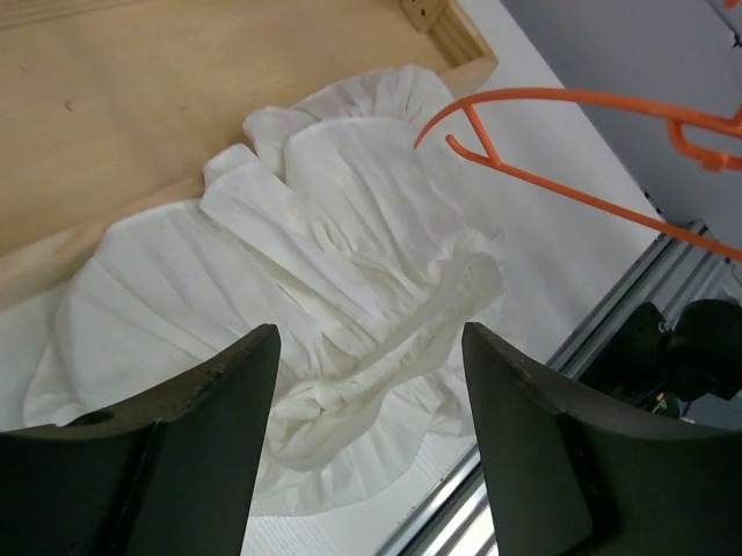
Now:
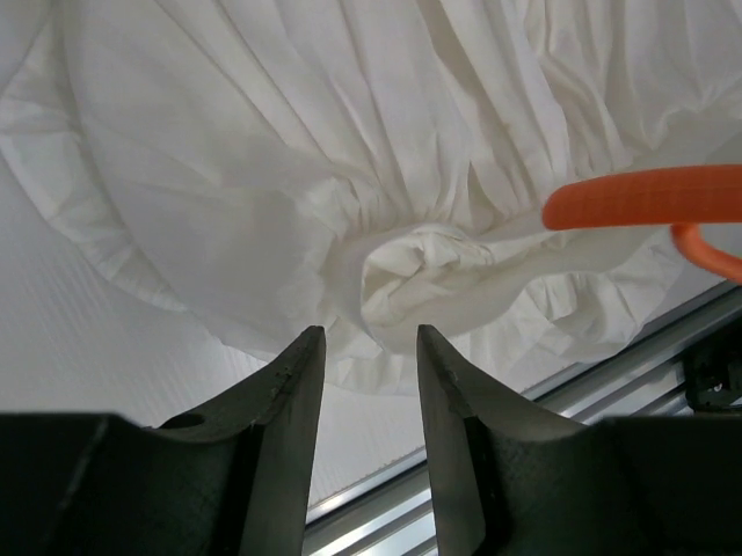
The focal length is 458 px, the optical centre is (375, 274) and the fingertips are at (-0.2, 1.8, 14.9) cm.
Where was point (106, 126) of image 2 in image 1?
[94, 393]
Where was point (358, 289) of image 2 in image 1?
[277, 438]
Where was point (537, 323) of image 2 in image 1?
[420, 418]
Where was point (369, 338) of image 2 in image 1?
[295, 472]
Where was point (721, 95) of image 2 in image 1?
[455, 245]
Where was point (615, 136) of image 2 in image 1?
[411, 285]
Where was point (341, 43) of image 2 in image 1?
[219, 301]
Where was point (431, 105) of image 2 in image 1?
[284, 313]
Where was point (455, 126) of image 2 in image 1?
[299, 321]
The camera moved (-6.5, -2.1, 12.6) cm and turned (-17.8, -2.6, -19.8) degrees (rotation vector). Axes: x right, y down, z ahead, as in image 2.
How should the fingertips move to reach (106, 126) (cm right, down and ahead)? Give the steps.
Same point in image 1: (94, 393)
Lens distortion: small
With the camera's turn undone = (94, 393) rotated by (17.8, 2.6, 19.8) degrees = (123, 154)
Shift in y = 154 − 126 = 28 px
Pixels from centre = 154 − 274 = -120 px
Depth = (focal length × move down − pixels from centre × move ahead) ÷ shift = (458 × (-2.1) − (-120) × 12.6) ÷ 28 = (-961.8 − (-1512)) ÷ 28 = 550.2 ÷ 28 = 19.7 cm
Right of the camera = (x − centre x) × depth ÷ focal length = (106 − 375) × 19.7 ÷ 458 = -11.6 cm
Down from the camera = (y − centre y) × depth ÷ focal length = (126 − 274) × 19.7 ÷ 458 = -6.4 cm
From the fingertips = (right, down, depth) − fingertips = (-11.6, -6.4, 19.7) − (-0.2, 1.8, 14.9) = (-11.4, -8.2, 4.8) cm
Between the fingers? no
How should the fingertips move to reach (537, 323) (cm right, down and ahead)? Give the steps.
Same point in image 1: (420, 418)
Lens distortion: small
With the camera's turn undone = (420, 418) rotated by (17.8, 2.6, 19.8) degrees = (413, 284)
Shift in x = 413 − 537 = -124 px
Pixels from centre = 413 − 375 = 38 px
Depth = (focal length × move right − pixels from centre × move ahead) ÷ shift = (458 × (-6.5) − 38 × 12.6) ÷ (-124) = (-2977 − 478.8) ÷ (-124) = -3455.8 ÷ (-124) = 27.9 cm
Right of the camera = (x − centre x) × depth ÷ focal length = (537 − 375) × 27.9 ÷ 458 = 9.9 cm
Down from the camera = (y − centre y) × depth ÷ focal length = (323 − 274) × 27.9 ÷ 458 = 3.0 cm
From the fingertips = (right, down, depth) − fingertips = (9.9, 3.0, 27.9) − (-0.2, 1.8, 14.9) = (10.1, 1.2, 13.0) cm
Between the fingers? no
